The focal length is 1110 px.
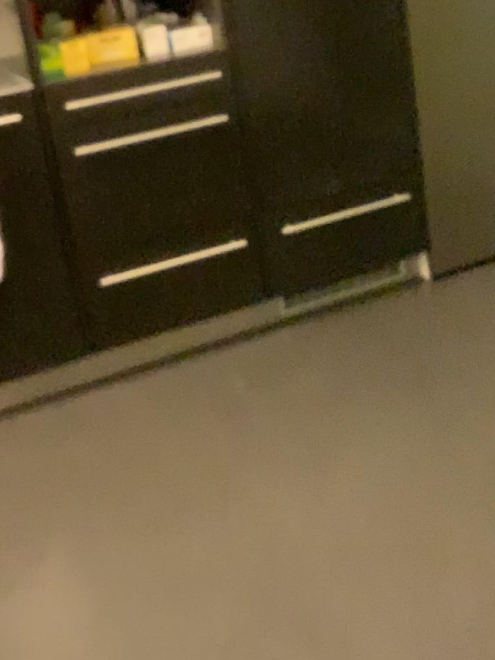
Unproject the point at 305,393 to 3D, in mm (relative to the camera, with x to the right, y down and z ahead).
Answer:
(159, 173, 3093)

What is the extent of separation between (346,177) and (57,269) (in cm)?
92

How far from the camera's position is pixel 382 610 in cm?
222

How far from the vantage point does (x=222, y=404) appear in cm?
311

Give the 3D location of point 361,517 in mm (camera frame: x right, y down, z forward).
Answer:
(253, 410, 2512)

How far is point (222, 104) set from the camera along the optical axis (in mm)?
3125

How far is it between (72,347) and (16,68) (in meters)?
0.85

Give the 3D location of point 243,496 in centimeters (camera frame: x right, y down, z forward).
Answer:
(-1, 38, 266)

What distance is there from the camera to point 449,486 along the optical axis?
8.42 ft

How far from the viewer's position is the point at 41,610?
7.79ft

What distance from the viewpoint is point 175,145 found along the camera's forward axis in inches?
122

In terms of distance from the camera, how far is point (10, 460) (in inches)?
117

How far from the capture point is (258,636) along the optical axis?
7.23ft

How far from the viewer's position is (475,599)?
2202 millimetres
